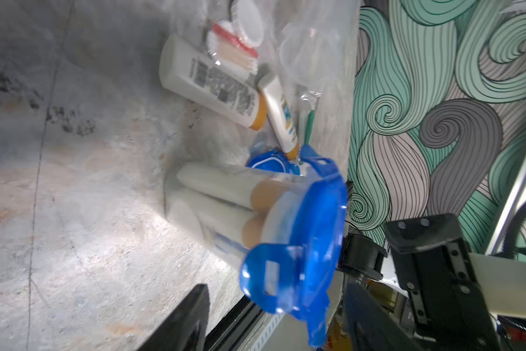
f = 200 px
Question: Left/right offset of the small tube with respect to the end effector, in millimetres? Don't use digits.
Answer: Right: six millimetres

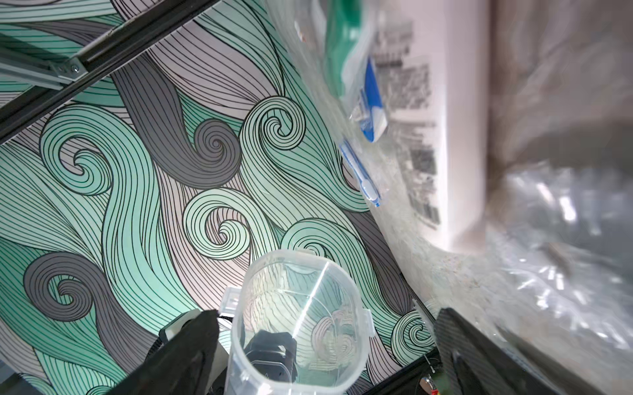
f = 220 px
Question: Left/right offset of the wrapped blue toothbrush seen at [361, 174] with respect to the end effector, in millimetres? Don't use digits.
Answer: Right: fifty-six millimetres

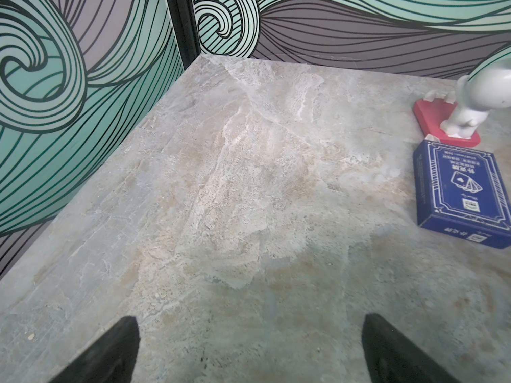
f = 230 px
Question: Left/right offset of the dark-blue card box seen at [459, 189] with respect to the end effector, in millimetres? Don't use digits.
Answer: Right: one hundred seventy-four millimetres

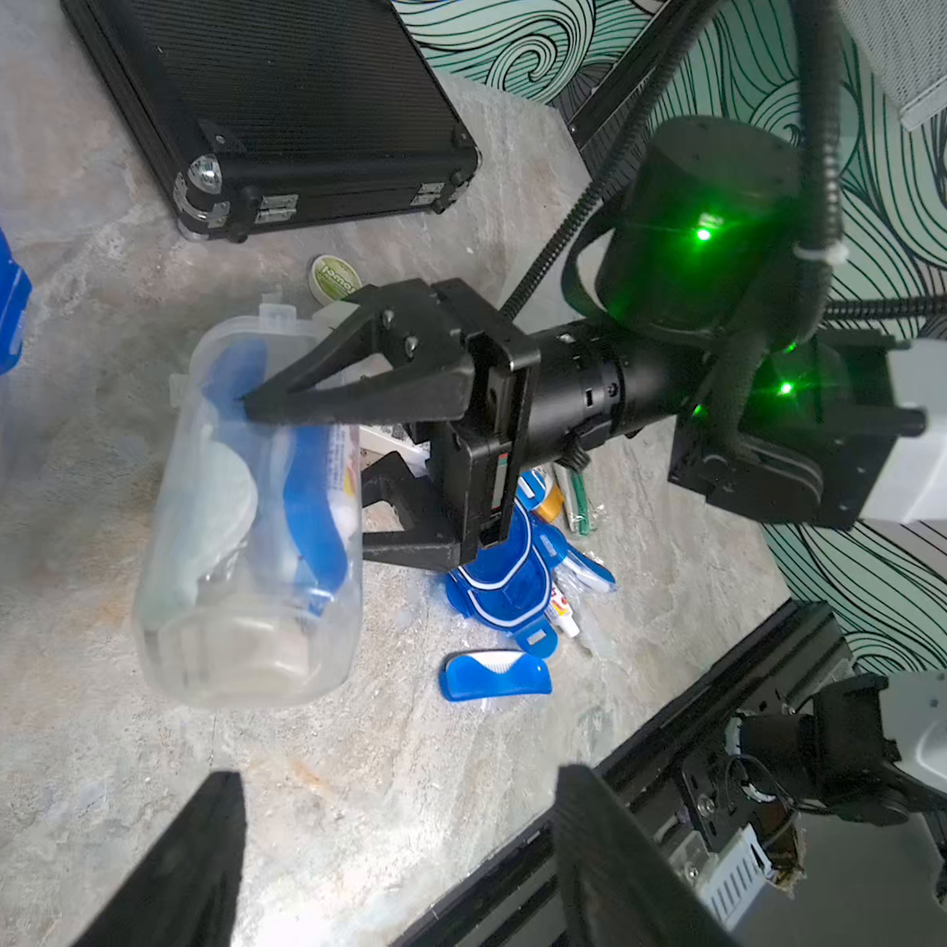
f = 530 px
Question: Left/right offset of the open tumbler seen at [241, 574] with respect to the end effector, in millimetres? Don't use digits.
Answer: Left: forty-six millimetres

